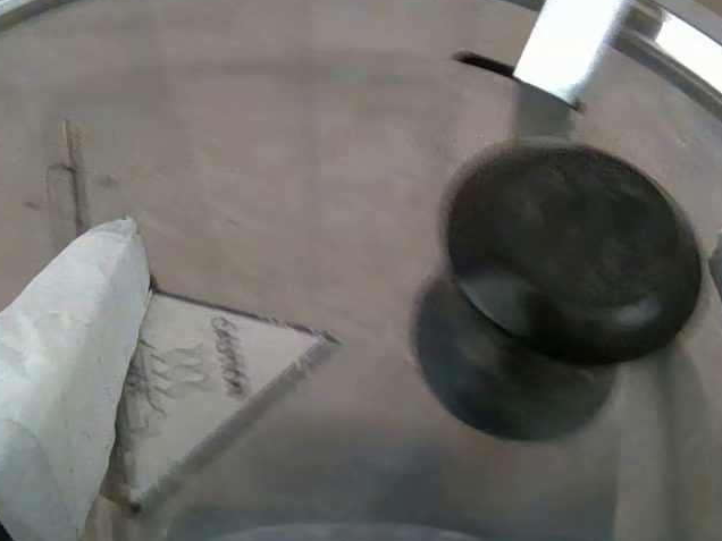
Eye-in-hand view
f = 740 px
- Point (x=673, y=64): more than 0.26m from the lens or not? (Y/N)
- N.
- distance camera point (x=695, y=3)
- 19.5cm.
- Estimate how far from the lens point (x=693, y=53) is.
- 19.0cm.
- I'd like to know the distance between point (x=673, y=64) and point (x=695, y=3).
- 1.9cm.
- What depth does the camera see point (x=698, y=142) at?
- 18.4cm.
